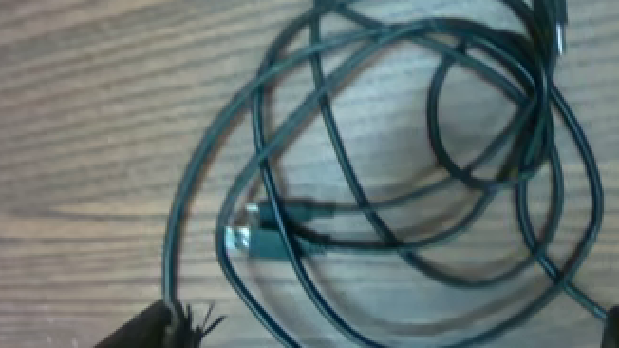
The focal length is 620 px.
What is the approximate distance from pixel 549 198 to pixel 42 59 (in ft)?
0.829

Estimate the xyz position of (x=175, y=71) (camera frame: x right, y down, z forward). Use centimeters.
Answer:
(-6.3, -5.0, 30.5)

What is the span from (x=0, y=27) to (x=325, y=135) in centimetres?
16.9

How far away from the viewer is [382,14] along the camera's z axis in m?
0.283

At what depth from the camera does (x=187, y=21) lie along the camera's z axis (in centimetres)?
30.2

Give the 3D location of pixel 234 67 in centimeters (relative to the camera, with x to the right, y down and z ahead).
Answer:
(-3.5, -5.1, 29.9)

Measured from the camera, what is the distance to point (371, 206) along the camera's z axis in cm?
29.2

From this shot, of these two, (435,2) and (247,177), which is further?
(247,177)

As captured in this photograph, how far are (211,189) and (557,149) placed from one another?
0.540 feet

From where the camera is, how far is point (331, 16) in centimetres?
28.7

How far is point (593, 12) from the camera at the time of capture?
0.862 ft

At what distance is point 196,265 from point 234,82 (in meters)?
0.089

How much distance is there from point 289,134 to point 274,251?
5.6cm

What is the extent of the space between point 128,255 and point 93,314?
0.034 metres

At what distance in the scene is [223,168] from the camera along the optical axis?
0.306 m

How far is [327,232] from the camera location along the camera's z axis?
0.980 feet

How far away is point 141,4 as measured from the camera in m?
0.305

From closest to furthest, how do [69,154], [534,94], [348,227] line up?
1. [534,94]
2. [348,227]
3. [69,154]

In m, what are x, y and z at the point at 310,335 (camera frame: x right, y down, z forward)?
(0.002, 0.076, 0.306)

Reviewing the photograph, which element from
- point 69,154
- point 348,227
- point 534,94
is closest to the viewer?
point 534,94

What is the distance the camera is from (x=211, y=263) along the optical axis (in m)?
0.312

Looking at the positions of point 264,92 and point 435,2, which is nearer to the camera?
point 435,2
